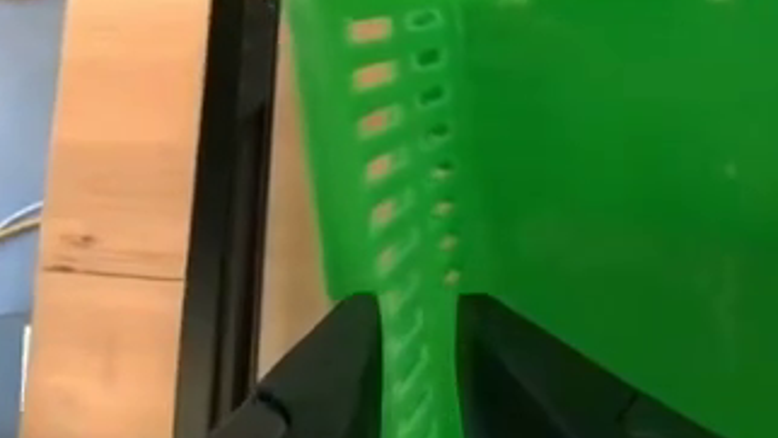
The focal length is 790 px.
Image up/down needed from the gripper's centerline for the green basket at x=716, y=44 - up
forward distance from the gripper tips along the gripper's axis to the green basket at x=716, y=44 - 2.6 in
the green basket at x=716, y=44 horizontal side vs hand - right
